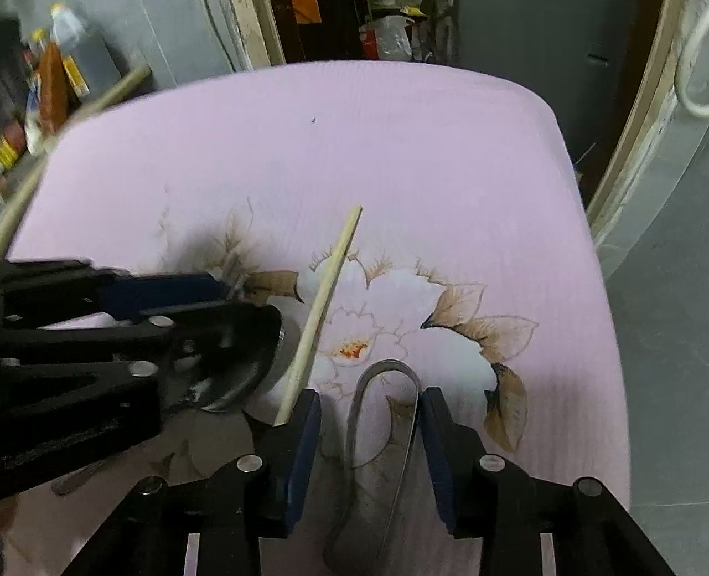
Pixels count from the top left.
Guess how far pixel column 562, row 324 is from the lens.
12.2 cm
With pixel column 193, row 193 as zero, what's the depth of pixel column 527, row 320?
-7.8 cm
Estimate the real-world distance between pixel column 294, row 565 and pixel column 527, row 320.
13.3 cm
